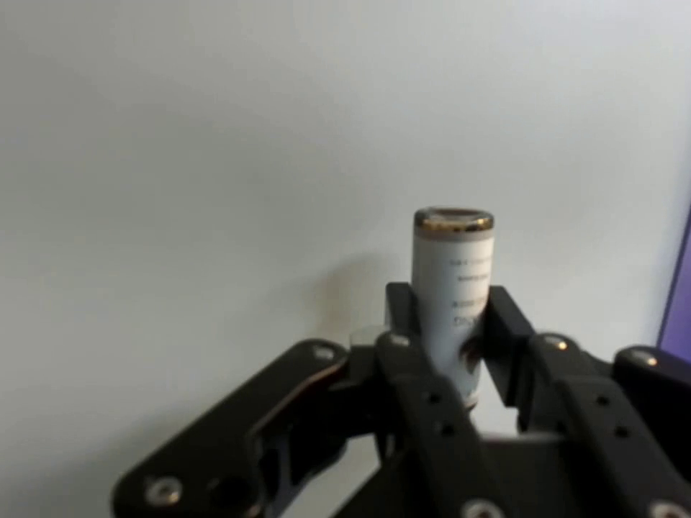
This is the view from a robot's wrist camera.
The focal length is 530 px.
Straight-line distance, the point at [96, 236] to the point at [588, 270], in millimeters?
184 millimeters

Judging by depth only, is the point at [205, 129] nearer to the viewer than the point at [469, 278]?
no

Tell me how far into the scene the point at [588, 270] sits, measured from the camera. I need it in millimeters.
202 millimeters

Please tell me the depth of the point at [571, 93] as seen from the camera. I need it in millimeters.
189 millimeters

